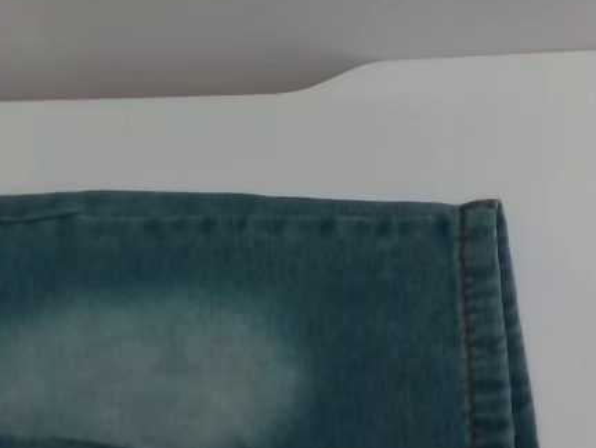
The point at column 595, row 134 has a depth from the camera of 43.0 centimetres.
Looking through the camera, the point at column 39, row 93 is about 56.0 centimetres away.
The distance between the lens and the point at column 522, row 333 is 36.1 centimetres.
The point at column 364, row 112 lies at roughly 47.1 centimetres from the camera.
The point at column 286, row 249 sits 41.2 centimetres from the camera.
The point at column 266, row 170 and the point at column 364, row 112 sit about 6.6 centimetres from each other.
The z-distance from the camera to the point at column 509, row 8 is 45.5 centimetres.
